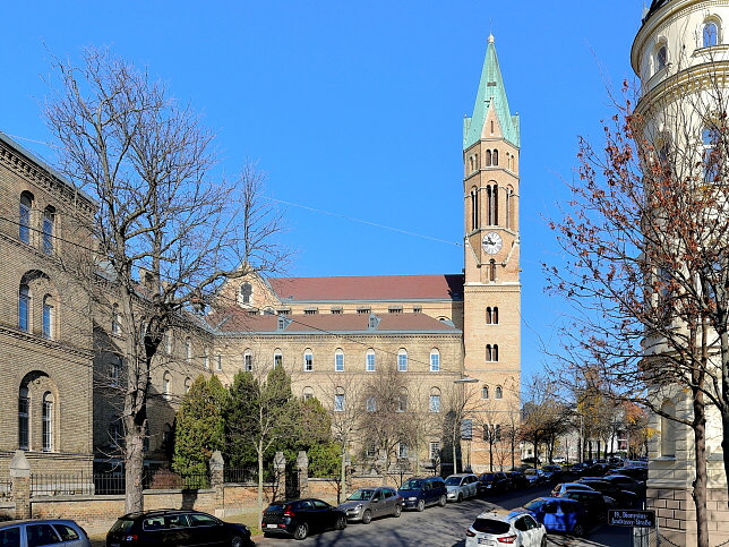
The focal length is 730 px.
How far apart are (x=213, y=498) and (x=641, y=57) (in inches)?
895

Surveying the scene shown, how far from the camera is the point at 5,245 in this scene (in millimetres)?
25359

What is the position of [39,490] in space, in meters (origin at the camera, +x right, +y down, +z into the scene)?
(-10.39, 6.94, 23.30)

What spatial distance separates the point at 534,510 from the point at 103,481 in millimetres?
15841

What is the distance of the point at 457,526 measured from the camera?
93.0ft

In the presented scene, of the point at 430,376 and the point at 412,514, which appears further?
the point at 430,376

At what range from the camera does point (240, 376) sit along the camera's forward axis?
43062 millimetres

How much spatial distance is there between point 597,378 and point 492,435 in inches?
2082

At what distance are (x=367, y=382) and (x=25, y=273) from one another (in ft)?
124

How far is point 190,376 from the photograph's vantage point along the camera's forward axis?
57.5 metres

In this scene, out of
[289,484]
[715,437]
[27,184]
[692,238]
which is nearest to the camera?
[692,238]

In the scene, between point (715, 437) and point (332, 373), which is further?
point (332, 373)

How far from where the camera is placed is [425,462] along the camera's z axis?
2486 inches

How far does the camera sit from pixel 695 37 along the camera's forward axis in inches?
795

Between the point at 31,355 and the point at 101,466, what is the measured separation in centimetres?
1283

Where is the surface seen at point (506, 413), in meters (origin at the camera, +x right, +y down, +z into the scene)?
(13.42, 13.26, 68.94)

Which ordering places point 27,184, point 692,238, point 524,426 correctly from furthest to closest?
point 524,426 → point 27,184 → point 692,238

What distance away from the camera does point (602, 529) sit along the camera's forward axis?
28641mm

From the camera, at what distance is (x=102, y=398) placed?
134 feet

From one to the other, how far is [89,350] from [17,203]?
24.7ft

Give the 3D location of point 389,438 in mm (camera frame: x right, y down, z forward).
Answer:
(1848, 11992, 52969)

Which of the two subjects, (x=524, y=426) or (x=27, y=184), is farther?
(x=524, y=426)

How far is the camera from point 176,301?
20641 mm
